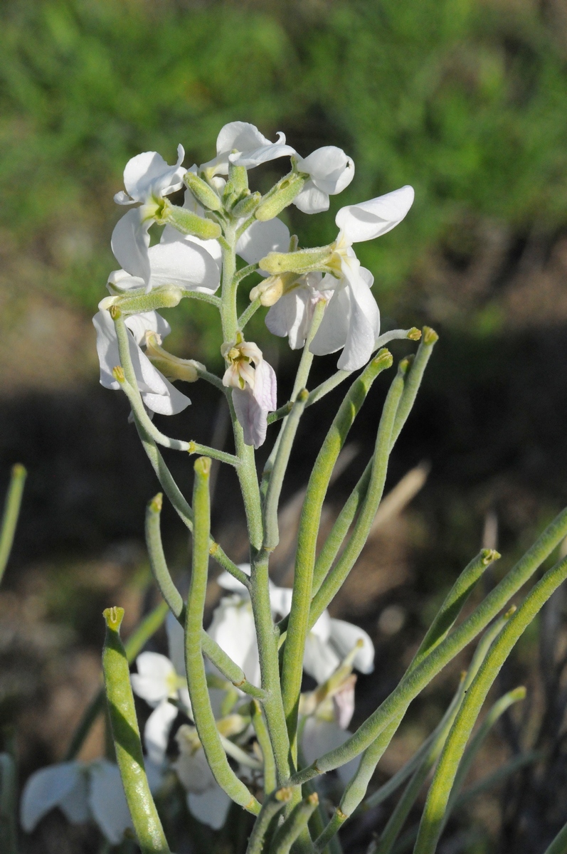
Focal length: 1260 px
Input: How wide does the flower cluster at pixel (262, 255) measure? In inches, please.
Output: I'd put it at 2 inches.
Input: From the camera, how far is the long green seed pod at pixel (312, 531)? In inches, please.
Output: It's about 7 inches away.
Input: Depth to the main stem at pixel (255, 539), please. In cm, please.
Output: 19 centimetres from the camera.
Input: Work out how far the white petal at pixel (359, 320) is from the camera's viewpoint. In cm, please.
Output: Close to 18 centimetres.
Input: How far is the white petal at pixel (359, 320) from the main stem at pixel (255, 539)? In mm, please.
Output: Close to 36 millimetres.
